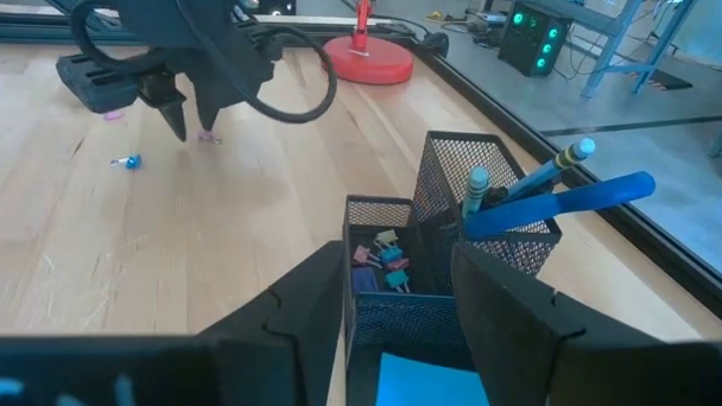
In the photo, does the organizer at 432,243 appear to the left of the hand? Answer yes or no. No.
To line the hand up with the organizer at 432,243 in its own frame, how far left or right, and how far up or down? 4 centimetres right, 7 centimetres down.
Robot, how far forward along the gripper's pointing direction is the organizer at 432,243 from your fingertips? 16 centimetres.
